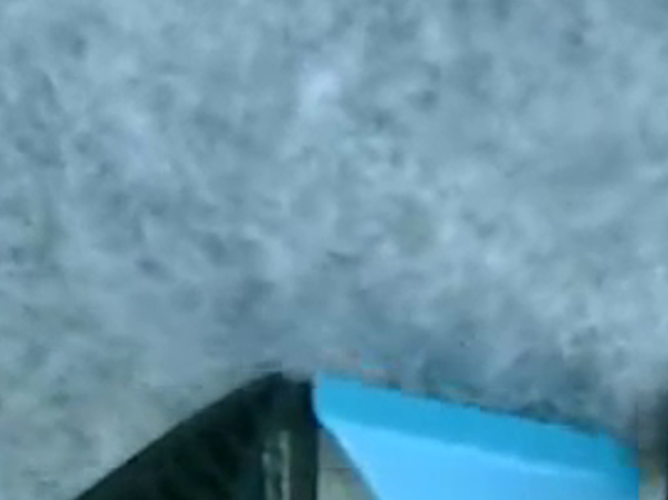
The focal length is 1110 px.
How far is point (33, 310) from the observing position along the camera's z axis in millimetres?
115

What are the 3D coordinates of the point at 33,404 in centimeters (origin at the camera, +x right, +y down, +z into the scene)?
(-3.2, 1.6, 12.1)

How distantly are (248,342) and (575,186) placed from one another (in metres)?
0.036

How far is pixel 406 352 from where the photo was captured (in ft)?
0.372

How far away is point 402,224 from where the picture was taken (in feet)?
0.349

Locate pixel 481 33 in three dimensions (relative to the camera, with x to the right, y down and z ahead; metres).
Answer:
(0.013, -0.019, 0.097)

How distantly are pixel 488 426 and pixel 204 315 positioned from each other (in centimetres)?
3.1

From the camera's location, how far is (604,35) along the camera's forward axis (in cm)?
9.7

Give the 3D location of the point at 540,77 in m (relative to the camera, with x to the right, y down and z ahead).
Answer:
(0.019, -0.015, 0.099)

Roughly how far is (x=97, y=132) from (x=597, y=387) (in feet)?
0.183

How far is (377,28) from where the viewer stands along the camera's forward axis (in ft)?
0.320

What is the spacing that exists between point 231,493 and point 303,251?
2.4 centimetres

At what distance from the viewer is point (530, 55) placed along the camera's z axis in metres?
0.098

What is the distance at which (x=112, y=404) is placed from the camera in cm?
12.0

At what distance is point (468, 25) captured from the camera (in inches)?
3.82

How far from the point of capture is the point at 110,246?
110mm

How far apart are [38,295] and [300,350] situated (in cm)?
2.7
